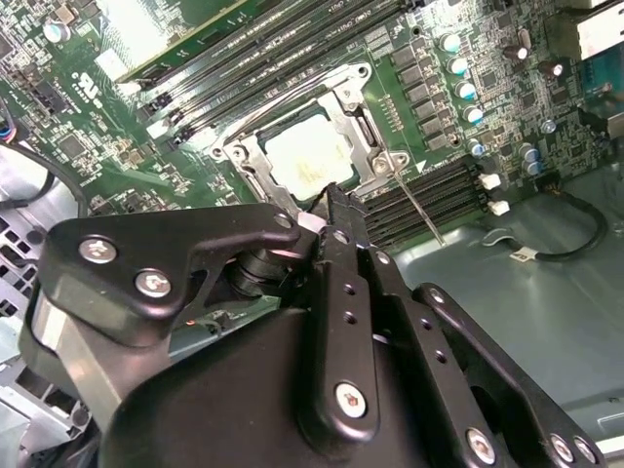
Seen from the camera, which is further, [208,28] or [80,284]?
[208,28]

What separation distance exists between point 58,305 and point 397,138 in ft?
0.64

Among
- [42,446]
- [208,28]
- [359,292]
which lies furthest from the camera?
[42,446]

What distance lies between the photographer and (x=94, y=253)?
2.71 inches

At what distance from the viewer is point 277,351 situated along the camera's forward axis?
74 mm

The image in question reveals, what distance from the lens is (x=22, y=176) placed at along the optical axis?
248 millimetres

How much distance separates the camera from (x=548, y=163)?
0.759 ft

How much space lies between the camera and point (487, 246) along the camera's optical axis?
0.24m

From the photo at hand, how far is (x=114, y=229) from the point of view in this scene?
0.250 feet

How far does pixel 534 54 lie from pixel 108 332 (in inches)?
9.03

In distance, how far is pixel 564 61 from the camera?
199mm

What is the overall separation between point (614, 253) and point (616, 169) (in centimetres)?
6.8

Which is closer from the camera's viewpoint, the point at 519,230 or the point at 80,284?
the point at 80,284

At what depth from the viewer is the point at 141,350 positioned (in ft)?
0.23

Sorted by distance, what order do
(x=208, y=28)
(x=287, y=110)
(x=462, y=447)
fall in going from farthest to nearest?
(x=287, y=110) → (x=208, y=28) → (x=462, y=447)

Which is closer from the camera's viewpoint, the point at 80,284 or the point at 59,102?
the point at 80,284

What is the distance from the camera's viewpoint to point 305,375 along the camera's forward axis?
68 millimetres

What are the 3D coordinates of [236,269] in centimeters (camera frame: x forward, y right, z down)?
(10.6, -2.0, 1.0)

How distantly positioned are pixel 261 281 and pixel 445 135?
0.16 m

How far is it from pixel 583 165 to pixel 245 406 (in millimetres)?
255

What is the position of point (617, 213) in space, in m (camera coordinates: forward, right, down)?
(0.197, 0.159, -0.010)

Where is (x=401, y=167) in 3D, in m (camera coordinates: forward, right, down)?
(0.231, 0.054, -0.039)

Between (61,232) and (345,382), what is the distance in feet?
0.19
